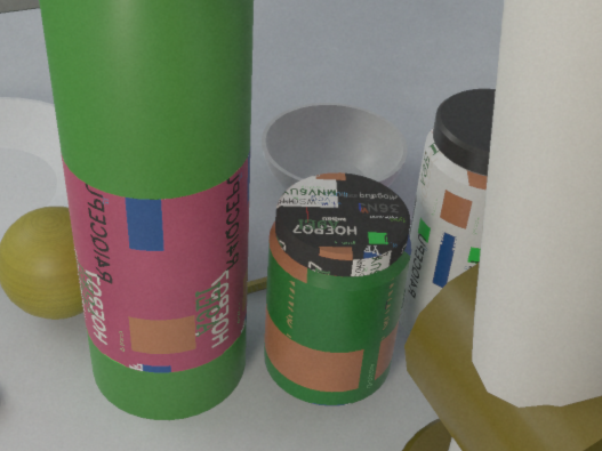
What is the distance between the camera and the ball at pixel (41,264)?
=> Depth: 508 mm.
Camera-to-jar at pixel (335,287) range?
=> Its depth is about 448 mm.
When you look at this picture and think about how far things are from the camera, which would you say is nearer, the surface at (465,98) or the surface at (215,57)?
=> That's the surface at (215,57).
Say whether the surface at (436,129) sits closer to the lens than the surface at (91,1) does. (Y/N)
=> N
